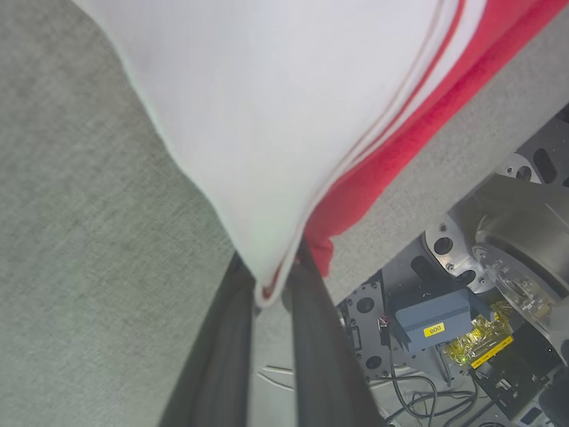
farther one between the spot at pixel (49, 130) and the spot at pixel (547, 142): spot at pixel (547, 142)
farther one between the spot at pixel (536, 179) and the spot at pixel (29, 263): spot at pixel (536, 179)
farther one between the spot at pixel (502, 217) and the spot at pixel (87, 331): spot at pixel (502, 217)
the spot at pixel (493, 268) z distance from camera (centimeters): 39.8
